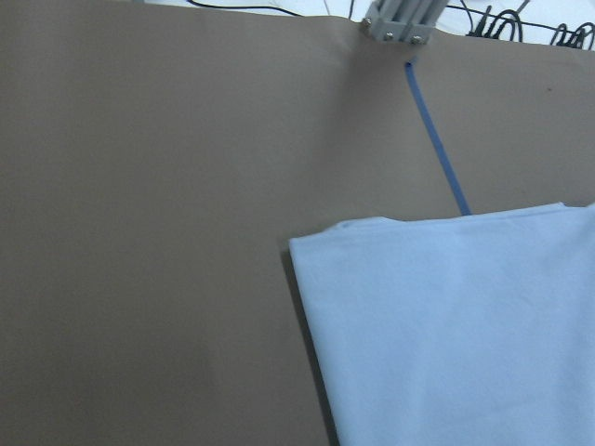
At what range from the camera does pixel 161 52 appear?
1.170ft

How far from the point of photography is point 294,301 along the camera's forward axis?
0.29m

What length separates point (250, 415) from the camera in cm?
24.9

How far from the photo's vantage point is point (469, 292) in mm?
343

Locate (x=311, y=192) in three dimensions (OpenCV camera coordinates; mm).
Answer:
(11, -26, 339)

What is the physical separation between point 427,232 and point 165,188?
0.21 m

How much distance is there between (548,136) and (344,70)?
0.814ft

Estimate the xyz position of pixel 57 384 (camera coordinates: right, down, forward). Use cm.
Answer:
(-12.6, 8.3, 22.6)

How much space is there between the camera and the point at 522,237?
391 millimetres

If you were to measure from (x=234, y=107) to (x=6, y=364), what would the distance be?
236 mm

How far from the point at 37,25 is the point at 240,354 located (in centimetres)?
29.2

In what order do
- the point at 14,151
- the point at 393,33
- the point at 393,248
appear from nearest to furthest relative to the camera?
1. the point at 14,151
2. the point at 393,248
3. the point at 393,33

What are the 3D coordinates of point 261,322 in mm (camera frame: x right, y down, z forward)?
(-23, 62, 277)

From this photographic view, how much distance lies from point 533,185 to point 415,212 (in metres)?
0.15

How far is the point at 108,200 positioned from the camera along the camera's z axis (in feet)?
0.93

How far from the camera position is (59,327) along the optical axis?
0.24 m

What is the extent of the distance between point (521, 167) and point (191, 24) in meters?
0.35

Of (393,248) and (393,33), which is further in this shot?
(393,33)

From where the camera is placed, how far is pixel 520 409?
12.05 inches

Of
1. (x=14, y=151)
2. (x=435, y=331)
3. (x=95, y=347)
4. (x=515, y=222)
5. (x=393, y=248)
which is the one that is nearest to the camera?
(x=95, y=347)

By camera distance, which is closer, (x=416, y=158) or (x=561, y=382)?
(x=561, y=382)

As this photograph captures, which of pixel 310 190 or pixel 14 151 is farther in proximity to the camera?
pixel 310 190

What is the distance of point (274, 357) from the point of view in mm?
270
